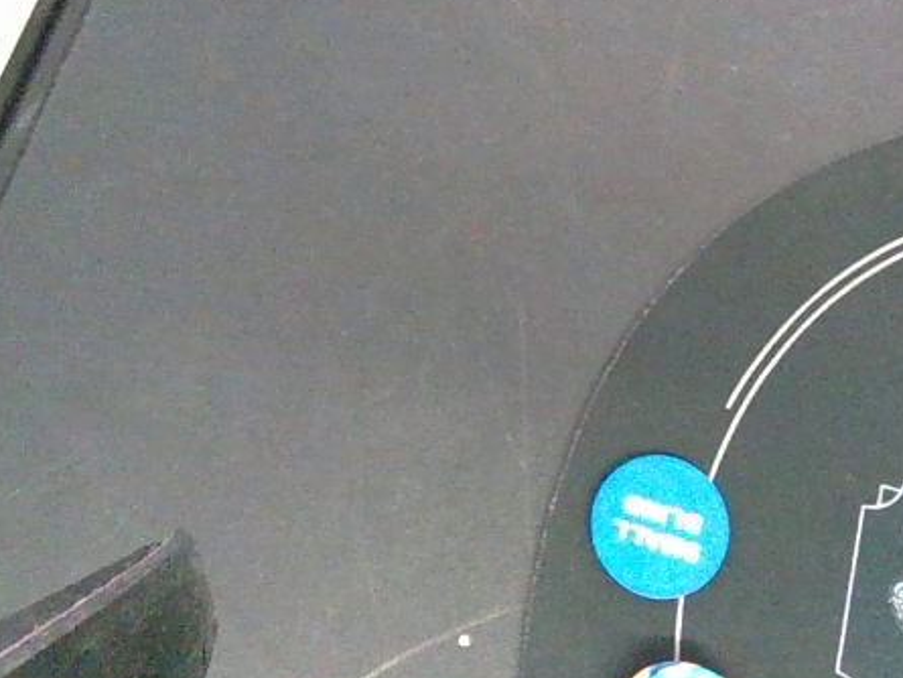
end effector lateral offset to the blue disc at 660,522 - Right 2.8 centimetres.
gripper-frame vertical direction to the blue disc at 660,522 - Down.
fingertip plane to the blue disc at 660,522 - 14.6 centimetres.
